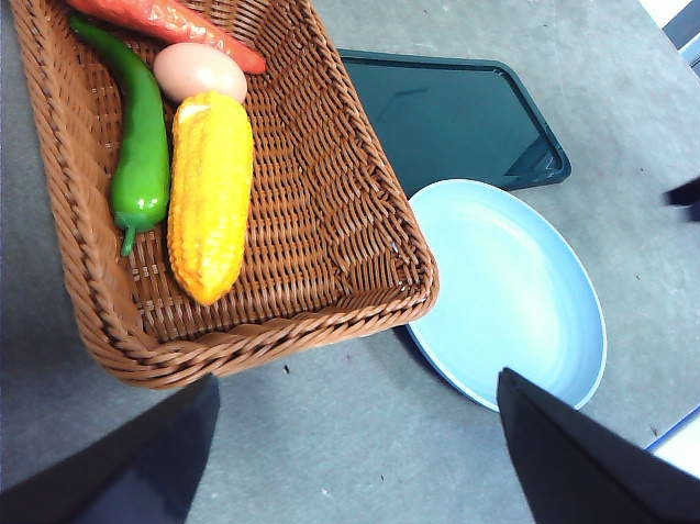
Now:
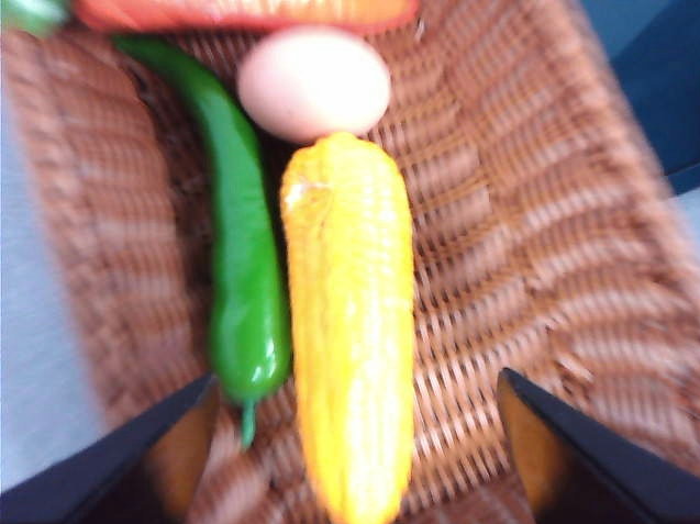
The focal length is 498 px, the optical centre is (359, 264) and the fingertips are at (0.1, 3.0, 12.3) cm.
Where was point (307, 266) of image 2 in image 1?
[188, 147]
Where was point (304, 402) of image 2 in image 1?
[177, 216]
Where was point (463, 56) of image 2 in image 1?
[287, 99]
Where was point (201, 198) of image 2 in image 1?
[110, 125]
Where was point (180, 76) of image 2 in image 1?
[114, 50]
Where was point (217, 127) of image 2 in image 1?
[136, 77]
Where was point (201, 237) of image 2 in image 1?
[107, 148]
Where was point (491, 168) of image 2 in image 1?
[300, 156]
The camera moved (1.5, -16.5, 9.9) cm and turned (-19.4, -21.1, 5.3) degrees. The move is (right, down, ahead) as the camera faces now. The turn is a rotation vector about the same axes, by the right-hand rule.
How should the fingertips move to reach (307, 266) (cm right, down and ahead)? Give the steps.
Match in image 1: (188, 147)
Lens distortion: small
With the camera's turn undone = (188, 147) rotated by (19.4, 21.1, -5.3) degrees = (350, -31)
Disparity in y = -31 - 266 = -297 px
Pixels from centre = -31 - 264 = -295 px
Depth = (focal length × move down - pixels from centre × move ahead) / disparity = (498 × (-16.5) - (-295) × 9.9) / (-297) = (-8217 - (-2920.5)) / (-297) = -5296.5 / (-297) = 17.8 cm
Right of the camera = (x - centre x) × depth / focal length = (307 - 359) × 17.8 / 498 = -1.9 cm
Down from the camera = (y - centre y) × depth / focal length = (266 - 264) × 17.8 / 498 = 0.1 cm
Offset = (right, down, depth) - fingertips = (-1.9, 0.1, 17.8) - (0.1, 3.0, 12.3) = (-2.0, -2.9, 5.5) cm
Between the fingers? no
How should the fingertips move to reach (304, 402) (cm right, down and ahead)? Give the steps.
Match in image 1: (177, 216)
Lens distortion: small
With the camera's turn undone = (177, 216) rotated by (19.4, 21.1, -5.3) degrees = (350, 50)
Disparity in y = 50 - 402 = -352 px
Pixels from centre = 50 - 264 = -214 px
Depth = (focal length × move down - pixels from centre × move ahead) / disparity = (498 × (-16.5) - (-214) × 9.9) / (-352) = (-8217 - (-2118.6)) / (-352) = -6098.4 / (-352) = 17.3 cm
Right of the camera = (x - centre x) × depth / focal length = (304 - 359) × 17.3 / 498 = -1.9 cm
Down from the camera = (y - centre y) × depth / focal length = (402 - 264) × 17.3 / 498 = 4.8 cm
Offset = (right, down, depth) - fingertips = (-1.9, 4.8, 17.3) - (0.1, 3.0, 12.3) = (-2.0, 1.8, 5.0) cm
Between the fingers? no
